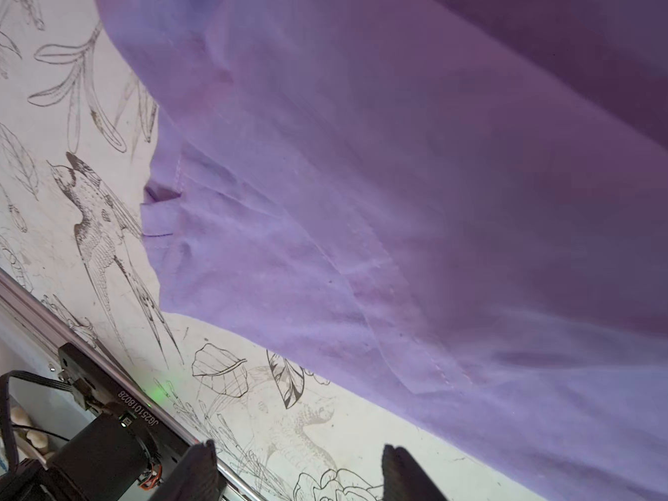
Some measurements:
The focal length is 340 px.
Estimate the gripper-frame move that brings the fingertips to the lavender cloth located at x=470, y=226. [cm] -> 5.5 cm right, 5.2 cm up and 4.1 cm forward
